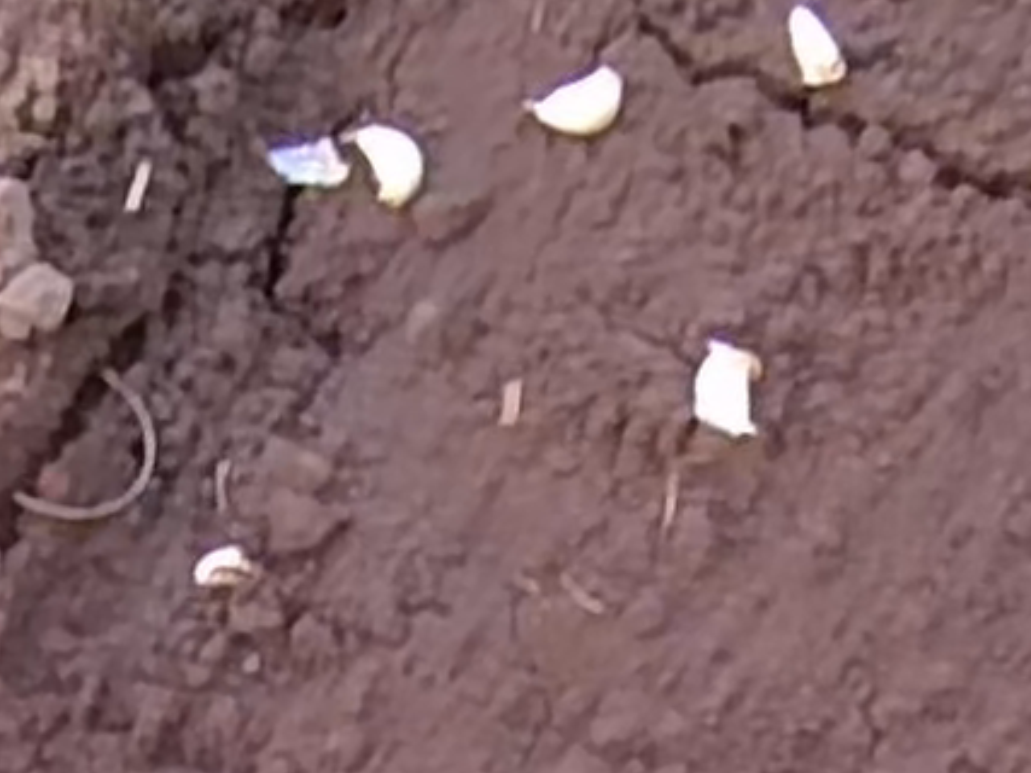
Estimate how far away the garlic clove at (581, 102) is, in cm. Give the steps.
Edges: (534, 120), (621, 76)
True span ≈ 3.6 cm
Span in pixels = √((621 − 534)² + (120 − 76)²) = 97 px
Focal length ≈ 1890 px
Depth = focal length × true span / span in pixels = 1890 × 3.6 / 97 = 70.1 cm
